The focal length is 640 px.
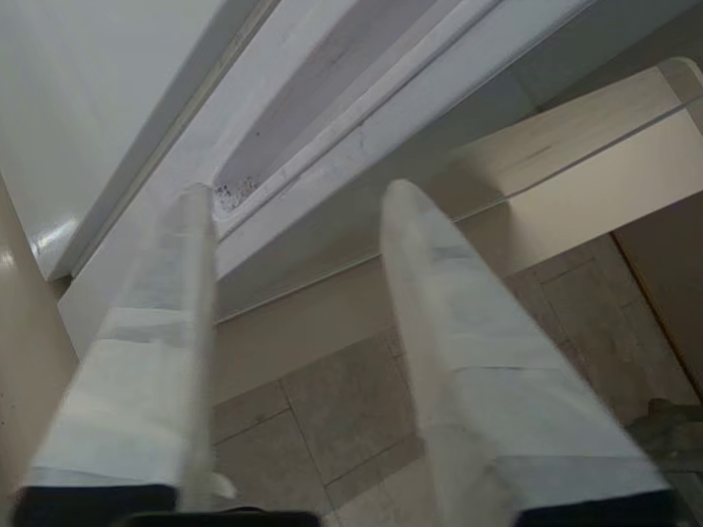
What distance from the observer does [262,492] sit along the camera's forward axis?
1314 millimetres

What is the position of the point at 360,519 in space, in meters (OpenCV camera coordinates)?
(0.013, 0.564, 1.452)

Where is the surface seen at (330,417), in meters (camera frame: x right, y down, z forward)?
(-0.054, 0.348, 1.470)

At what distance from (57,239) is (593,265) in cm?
219.8

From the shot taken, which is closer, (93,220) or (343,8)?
(343,8)

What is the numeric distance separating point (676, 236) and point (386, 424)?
4.051 feet

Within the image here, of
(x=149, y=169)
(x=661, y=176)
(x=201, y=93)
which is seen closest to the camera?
(x=201, y=93)

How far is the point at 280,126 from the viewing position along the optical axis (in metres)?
0.14

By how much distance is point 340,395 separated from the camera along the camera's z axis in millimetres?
1504

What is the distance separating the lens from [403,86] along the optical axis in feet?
0.37

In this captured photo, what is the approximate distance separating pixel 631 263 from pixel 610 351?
1.129ft

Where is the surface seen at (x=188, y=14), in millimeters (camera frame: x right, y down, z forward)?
(-39, -59, 146)

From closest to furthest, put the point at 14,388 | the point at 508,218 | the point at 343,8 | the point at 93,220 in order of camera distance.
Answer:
the point at 343,8
the point at 93,220
the point at 14,388
the point at 508,218

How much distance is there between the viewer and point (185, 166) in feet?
0.58

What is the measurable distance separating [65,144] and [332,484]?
1317 millimetres

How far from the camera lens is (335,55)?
11.9cm

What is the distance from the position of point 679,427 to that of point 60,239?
221.3cm

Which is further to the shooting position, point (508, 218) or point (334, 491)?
point (334, 491)

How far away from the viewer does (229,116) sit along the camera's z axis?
153 mm

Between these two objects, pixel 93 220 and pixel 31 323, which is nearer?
pixel 93 220

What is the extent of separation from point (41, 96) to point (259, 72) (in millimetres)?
132

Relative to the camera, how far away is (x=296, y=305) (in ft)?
1.30

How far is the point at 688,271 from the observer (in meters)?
2.22
